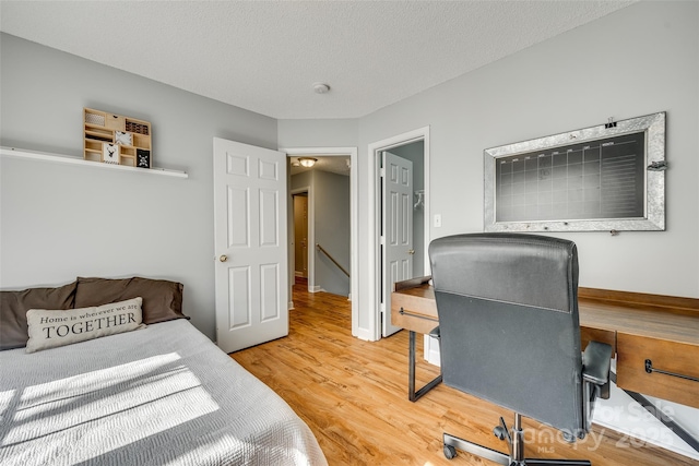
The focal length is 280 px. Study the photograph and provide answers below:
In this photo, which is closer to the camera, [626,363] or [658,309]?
[626,363]

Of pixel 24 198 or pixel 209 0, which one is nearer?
pixel 209 0

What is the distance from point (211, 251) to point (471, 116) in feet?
8.45

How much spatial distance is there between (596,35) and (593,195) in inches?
37.7

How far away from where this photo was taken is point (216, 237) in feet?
8.52

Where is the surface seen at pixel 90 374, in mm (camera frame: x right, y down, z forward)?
(-1165, 638, 1246)

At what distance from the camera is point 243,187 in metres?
2.74

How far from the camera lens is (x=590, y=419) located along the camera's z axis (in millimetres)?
975

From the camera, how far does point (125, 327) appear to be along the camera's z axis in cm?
179

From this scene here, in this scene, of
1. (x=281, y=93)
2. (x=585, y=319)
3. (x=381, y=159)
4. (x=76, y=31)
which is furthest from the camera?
(x=381, y=159)

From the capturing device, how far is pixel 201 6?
1556 mm

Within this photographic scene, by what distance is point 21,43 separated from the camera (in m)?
1.80

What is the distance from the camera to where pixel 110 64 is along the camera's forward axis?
2.11 m

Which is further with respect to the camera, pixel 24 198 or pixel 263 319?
pixel 263 319

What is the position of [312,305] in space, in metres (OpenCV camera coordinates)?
(-0.59, 1.17, 4.49)

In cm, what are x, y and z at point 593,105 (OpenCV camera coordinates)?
(146, -76, 166)

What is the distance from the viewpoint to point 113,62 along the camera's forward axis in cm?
208

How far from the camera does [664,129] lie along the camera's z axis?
1.43m

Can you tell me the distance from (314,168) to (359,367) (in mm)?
3809

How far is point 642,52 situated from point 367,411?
2610 mm

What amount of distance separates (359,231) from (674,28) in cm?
251

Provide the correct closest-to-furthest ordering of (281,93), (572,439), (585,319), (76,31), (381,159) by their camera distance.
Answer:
(572,439), (585,319), (76,31), (281,93), (381,159)

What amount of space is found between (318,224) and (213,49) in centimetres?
364
